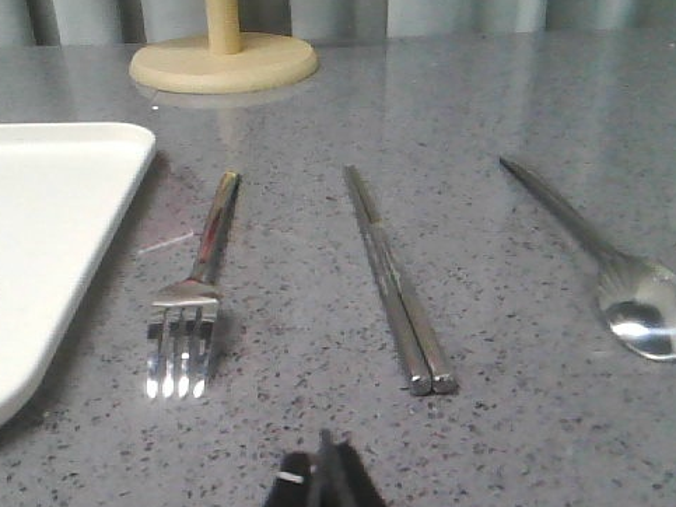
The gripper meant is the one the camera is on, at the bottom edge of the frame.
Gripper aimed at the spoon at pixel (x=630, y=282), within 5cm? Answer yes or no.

no

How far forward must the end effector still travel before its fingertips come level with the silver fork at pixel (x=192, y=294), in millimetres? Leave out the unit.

137

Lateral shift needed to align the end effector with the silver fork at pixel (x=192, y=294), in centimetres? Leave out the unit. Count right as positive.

-5

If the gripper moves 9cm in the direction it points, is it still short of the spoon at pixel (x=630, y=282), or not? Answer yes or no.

yes

